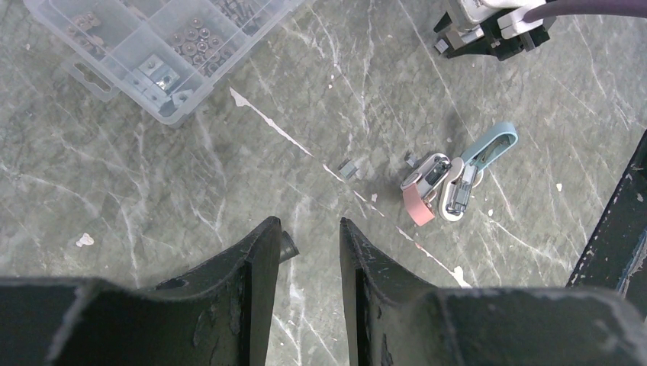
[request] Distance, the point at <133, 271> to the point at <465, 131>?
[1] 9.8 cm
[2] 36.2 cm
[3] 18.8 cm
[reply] 2
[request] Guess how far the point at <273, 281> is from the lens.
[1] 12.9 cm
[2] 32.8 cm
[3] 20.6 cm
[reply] 1
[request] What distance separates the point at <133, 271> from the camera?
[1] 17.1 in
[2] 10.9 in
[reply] 2
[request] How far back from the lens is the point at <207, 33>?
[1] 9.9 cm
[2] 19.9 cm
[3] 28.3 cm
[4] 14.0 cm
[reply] 3
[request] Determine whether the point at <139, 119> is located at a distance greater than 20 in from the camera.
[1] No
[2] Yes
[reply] 1
